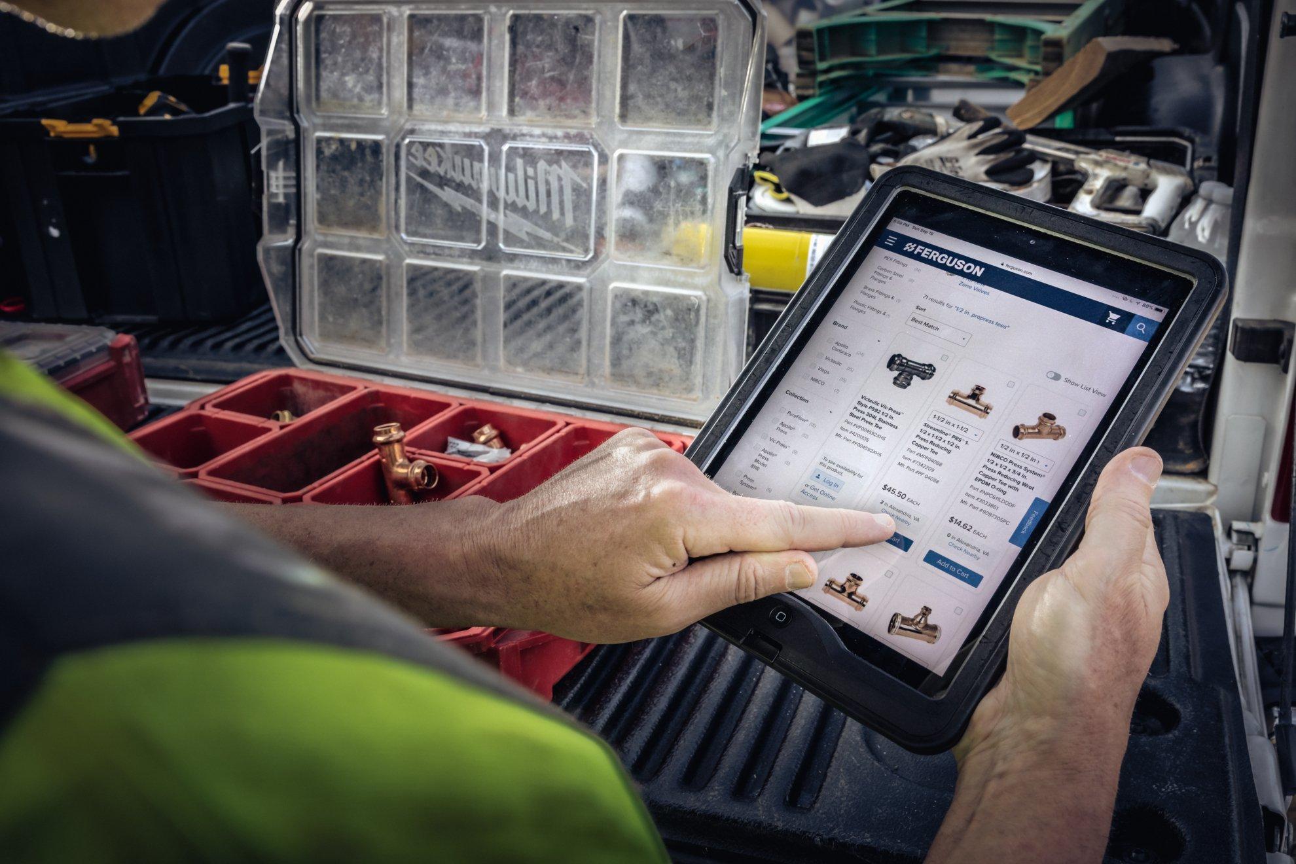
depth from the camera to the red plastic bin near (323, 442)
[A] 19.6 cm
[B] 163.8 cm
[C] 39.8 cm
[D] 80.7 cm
D
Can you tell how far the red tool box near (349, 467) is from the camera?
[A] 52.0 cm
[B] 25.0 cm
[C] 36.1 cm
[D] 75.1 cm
D
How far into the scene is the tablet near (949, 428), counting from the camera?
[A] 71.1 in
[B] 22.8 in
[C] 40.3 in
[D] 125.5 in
B
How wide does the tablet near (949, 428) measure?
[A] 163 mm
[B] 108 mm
A
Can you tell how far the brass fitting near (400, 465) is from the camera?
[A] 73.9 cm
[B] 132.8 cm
A
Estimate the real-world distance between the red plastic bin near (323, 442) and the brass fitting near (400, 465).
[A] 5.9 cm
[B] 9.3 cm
B
